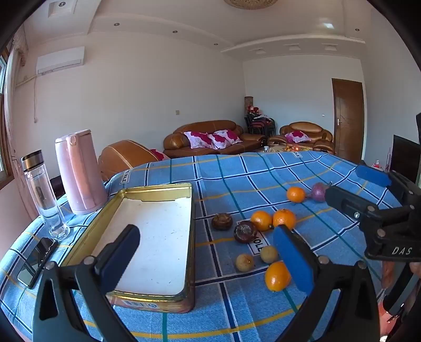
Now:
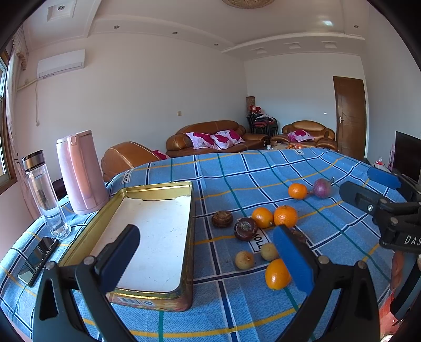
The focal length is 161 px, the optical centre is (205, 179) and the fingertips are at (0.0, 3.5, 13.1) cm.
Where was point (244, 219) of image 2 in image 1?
[243, 222]
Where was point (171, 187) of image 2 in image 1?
[171, 188]
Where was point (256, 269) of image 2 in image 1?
[256, 271]
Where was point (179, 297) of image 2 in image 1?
[184, 299]
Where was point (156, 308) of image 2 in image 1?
[160, 310]
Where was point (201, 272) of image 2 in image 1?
[202, 274]
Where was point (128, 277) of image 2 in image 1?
[130, 280]
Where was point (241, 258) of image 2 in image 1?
[241, 260]
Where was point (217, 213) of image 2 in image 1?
[218, 215]
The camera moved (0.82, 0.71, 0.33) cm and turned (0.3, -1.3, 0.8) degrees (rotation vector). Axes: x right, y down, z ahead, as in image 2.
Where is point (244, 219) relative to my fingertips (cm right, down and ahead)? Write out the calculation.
Same point in image 1: (243, 222)
Lens distortion: small
With the camera's turn undone = (243, 222) rotated by (-0.3, 1.3, -0.8) degrees = (248, 223)
Shift in x = 248 - 244 = 4 px, too small to triangulate
Depth by eye: about 25.7 cm
Right of the camera: about 6.4 cm
Down from the camera: about 6.5 cm
From the fingertips = (right, down, depth) - fingertips = (6.4, 6.5, 25.7) - (0.0, 3.5, 13.1) = (6.4, 3.0, 12.6) cm
Would the fingertips close on that exact spot? no
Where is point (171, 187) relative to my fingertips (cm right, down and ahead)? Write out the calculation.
Same point in image 1: (171, 188)
Lens distortion: small
With the camera's turn undone = (171, 188) rotated by (-0.3, 1.3, -0.8) degrees = (175, 189)
Shift in x = 175 - 171 = 4 px, too small to triangulate
Depth by eye: about 38.7 cm
Right of the camera: about -8.4 cm
Down from the camera: about 1.8 cm
From the fingertips = (right, down, depth) - fingertips = (-8.4, 1.8, 38.7) - (0.0, 3.5, 13.1) = (-8.4, -1.7, 25.6) cm
Would the fingertips close on that exact spot? no
